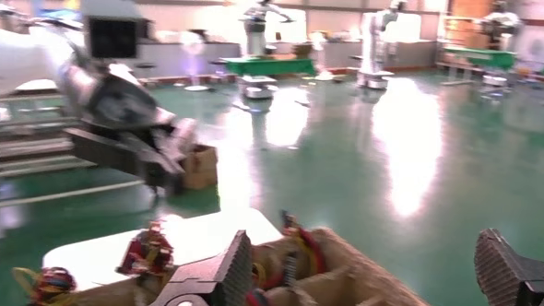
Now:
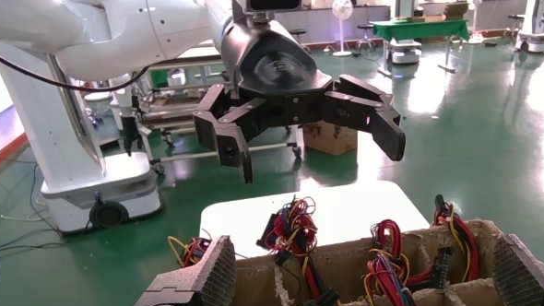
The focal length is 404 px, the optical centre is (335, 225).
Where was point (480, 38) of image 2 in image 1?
[330, 75]
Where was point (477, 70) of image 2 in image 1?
[328, 104]
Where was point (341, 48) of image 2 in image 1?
[194, 83]
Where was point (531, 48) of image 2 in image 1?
[372, 85]
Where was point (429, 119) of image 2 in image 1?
[287, 150]
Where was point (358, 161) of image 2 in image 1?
[219, 194]
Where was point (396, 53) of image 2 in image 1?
[251, 89]
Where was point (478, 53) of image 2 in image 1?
[328, 89]
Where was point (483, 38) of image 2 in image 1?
[332, 75]
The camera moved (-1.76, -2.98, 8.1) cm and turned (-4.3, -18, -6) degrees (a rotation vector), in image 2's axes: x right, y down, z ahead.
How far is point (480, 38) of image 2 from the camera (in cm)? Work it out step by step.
Same point in image 1: (330, 75)
Lens distortion: small
With the camera's turn undone = (330, 75) rotated by (4.3, 18, 6) degrees = (482, 37)
Disparity in x = 482 - 480 = 2 px, too small to triangulate
Estimated depth ≈ 694.8 cm
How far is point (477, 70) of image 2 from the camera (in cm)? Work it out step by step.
Same point in image 1: (328, 104)
Lens distortion: small
With the camera's turn undone = (328, 104) rotated by (4.3, 18, 6) degrees = (476, 70)
Disparity in x = 476 - 477 = -1 px, too small to triangulate
Estimated depth ≈ 566.2 cm
